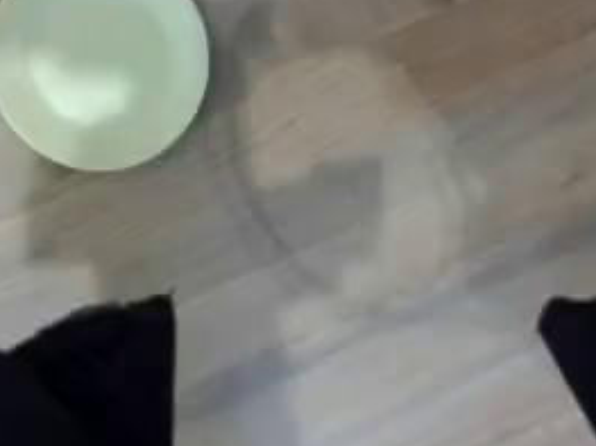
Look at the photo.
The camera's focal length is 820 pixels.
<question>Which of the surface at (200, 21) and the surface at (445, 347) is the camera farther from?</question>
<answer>surface at (445, 347)</answer>
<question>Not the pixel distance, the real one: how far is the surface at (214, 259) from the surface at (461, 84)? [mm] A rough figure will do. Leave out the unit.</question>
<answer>168</answer>
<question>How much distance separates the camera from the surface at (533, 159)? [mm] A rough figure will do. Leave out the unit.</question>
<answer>499</answer>
